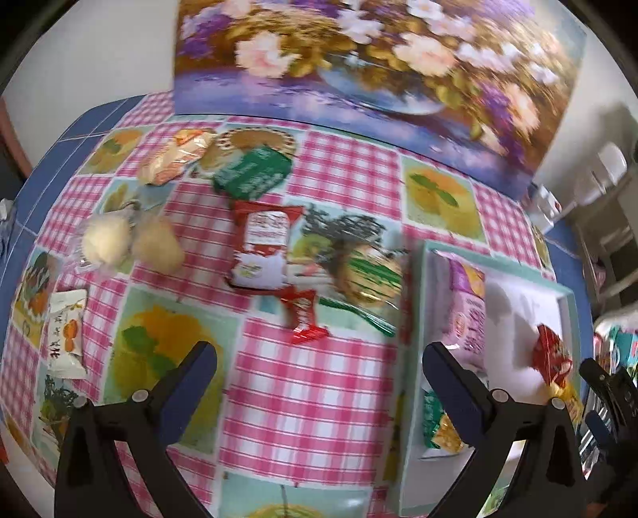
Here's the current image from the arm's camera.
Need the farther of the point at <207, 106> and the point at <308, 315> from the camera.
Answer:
point at <207, 106>
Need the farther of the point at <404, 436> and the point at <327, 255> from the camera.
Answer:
point at <327, 255>
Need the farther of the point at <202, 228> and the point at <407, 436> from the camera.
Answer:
point at <202, 228>
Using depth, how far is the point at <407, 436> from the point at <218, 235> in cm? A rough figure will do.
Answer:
22
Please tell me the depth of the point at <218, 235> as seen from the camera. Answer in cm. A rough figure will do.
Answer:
21
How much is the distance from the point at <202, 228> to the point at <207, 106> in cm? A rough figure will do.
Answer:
23
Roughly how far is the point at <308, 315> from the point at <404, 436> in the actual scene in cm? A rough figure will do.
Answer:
12
